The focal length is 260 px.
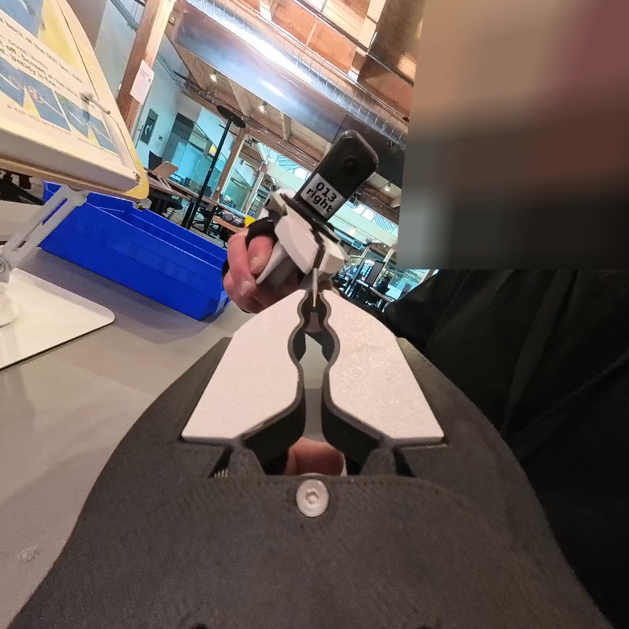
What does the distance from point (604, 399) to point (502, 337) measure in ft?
0.314

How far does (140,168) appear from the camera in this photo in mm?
354

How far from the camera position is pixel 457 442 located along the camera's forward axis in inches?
2.45

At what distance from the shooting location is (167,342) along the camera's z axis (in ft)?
1.173

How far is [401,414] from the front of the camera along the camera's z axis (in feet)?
0.225

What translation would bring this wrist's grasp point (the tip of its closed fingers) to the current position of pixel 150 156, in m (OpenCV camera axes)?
(-2.377, -2.281, 3.675)

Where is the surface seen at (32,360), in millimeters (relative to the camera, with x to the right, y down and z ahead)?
(-251, 41, 235)

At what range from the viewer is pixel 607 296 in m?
0.215

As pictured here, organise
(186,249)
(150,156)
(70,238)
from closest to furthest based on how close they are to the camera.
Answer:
(70,238) → (186,249) → (150,156)

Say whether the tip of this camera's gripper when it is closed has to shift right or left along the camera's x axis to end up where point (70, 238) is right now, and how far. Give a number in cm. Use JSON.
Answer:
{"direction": "left", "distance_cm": 37.5}

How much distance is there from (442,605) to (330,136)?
15.853ft

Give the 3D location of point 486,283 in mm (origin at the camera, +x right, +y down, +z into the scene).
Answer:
(215, -38, 331)

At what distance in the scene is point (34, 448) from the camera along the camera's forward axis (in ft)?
0.580

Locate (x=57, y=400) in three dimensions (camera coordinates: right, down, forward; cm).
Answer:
(-20.8, 7.0, 21.3)

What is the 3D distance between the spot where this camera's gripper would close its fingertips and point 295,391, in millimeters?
76

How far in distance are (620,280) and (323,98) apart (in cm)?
474.4

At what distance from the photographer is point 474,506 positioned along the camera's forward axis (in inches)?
2.02

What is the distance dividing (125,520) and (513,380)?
0.975 ft

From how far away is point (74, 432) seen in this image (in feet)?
0.652

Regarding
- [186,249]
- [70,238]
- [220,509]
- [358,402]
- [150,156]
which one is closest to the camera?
[220,509]

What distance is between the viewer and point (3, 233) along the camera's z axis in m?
0.397

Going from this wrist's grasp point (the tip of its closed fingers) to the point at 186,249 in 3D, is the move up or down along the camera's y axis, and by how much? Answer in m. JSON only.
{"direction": "up", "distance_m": 0.139}

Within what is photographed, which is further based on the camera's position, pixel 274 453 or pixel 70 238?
pixel 70 238

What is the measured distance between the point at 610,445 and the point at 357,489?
0.238 metres

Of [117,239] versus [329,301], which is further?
[117,239]

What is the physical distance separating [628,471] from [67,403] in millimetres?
405

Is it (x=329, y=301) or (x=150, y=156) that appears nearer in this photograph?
(x=329, y=301)
